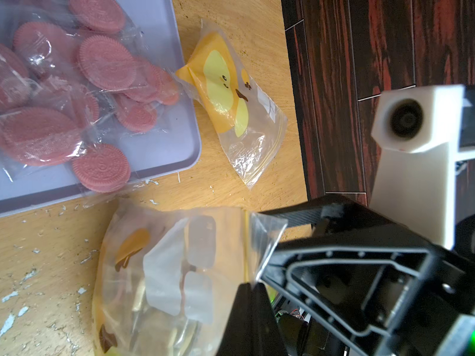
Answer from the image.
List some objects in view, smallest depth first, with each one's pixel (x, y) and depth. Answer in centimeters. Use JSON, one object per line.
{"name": "pink round cookie", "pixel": [47, 47], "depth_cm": 16.1}
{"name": "pink round cookie", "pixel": [74, 100], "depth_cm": 17.0}
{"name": "pink round cookie", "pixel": [104, 60], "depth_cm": 18.0}
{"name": "pink round cookie", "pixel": [106, 16], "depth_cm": 19.2}
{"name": "pink round cookie", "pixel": [104, 168], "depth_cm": 19.3}
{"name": "pink round cookie", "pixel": [147, 82], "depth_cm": 21.1}
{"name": "pink round cookie", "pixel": [136, 117], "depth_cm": 21.8}
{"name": "pink round cookie", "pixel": [168, 94], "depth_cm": 24.2}

